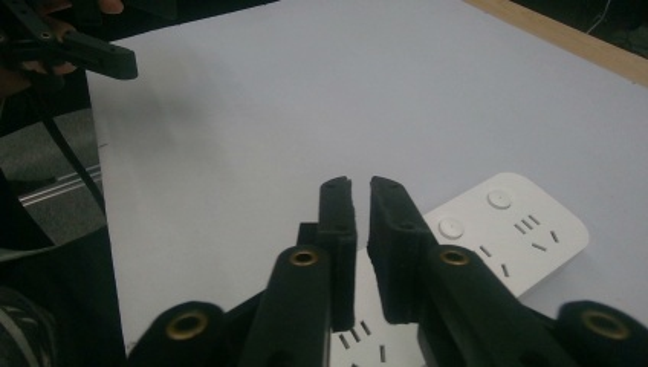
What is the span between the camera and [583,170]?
270 millimetres

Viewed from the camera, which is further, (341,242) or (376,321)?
(376,321)

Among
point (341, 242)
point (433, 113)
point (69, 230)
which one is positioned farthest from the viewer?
point (69, 230)

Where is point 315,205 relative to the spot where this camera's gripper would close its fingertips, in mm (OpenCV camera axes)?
(-14, 8, 145)

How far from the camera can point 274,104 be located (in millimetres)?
339

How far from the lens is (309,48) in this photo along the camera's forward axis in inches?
16.05

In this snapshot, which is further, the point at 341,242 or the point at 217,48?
the point at 217,48

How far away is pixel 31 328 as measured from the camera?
0.806ft

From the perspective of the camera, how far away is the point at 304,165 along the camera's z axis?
0.932ft

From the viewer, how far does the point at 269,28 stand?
44.3 cm

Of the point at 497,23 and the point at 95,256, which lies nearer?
the point at 95,256

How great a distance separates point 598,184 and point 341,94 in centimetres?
23.6

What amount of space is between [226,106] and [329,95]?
106mm

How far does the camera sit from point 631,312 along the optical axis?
0.656 feet

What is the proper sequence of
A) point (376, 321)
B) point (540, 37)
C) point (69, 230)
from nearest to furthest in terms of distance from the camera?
point (376, 321) → point (540, 37) → point (69, 230)

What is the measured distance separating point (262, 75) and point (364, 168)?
0.177m

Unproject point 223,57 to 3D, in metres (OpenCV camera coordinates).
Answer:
(-0.120, -0.154, 0.401)

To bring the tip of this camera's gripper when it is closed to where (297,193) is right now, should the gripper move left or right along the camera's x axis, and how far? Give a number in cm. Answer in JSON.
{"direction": "left", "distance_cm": 2.9}

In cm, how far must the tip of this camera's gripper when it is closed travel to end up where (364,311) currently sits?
8.6

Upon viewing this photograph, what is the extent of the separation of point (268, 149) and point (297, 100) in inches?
2.91

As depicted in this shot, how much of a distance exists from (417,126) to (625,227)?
0.562ft

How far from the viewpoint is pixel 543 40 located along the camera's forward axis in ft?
1.297

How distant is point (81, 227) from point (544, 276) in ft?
4.225

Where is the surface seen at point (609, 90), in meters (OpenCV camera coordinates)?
(0.288, -0.094, 0.332)

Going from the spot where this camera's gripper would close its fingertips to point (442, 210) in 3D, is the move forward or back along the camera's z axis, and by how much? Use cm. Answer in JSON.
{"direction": "forward", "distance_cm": 10.1}

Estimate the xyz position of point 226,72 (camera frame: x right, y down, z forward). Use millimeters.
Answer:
(-110, -128, 380)

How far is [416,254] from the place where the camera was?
7.5 centimetres
